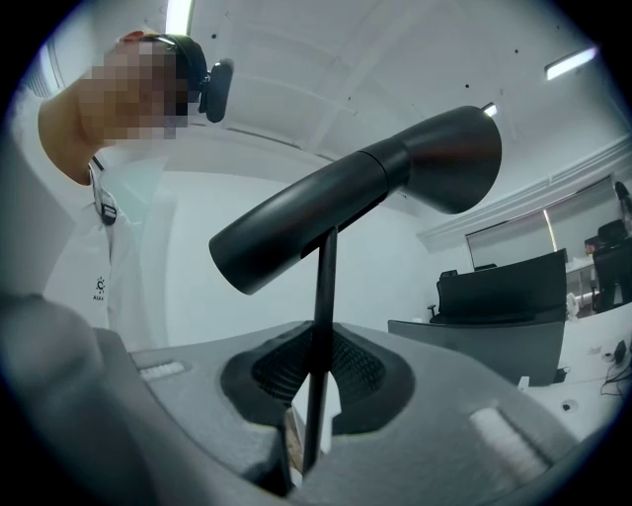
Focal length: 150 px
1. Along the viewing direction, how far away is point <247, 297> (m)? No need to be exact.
1.3 m
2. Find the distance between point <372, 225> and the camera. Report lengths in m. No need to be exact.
2.3 m
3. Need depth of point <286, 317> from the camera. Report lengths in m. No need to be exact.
1.4 m
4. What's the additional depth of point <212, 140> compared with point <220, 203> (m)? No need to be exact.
0.3 m
